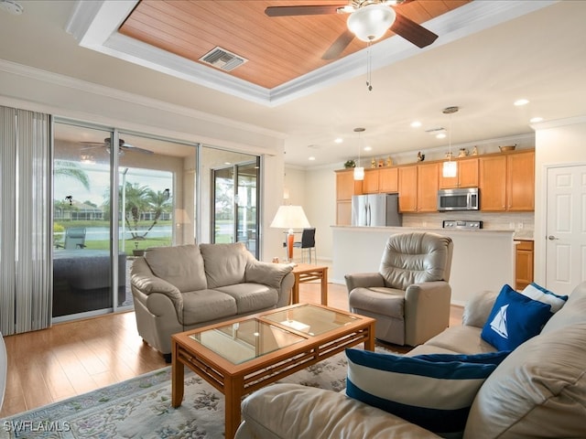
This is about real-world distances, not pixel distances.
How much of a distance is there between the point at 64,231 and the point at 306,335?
302cm

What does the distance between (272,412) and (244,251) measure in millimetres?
2980

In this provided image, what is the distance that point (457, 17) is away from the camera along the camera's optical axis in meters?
2.50

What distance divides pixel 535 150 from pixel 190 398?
19.2 ft

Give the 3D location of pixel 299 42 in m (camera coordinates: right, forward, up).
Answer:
(0.06, 2.90, 1.53)

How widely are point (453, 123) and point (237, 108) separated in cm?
317

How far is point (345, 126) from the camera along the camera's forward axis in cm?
520

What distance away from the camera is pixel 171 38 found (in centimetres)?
288

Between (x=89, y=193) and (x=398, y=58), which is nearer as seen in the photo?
(x=398, y=58)

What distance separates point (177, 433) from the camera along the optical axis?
1773 mm

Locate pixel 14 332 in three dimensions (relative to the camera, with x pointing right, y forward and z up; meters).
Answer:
(-2.65, 3.20, -1.08)

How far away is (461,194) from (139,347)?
225 inches

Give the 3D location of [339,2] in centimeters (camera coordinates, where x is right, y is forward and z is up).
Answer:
(33, 238, 153)

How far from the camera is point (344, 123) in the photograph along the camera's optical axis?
499 cm

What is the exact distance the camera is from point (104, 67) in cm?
321

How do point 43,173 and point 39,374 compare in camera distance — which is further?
point 43,173

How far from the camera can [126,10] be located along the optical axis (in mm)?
2373

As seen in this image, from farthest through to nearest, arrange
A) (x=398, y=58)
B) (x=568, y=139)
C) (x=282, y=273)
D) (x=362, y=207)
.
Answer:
(x=362, y=207) > (x=568, y=139) > (x=282, y=273) > (x=398, y=58)

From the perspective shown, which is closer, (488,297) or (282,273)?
(488,297)

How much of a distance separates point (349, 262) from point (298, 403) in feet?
15.6

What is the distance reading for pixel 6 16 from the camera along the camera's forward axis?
7.95 ft

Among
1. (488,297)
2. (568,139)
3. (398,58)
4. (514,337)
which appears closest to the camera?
(514,337)

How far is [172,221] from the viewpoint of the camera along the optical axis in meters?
4.54
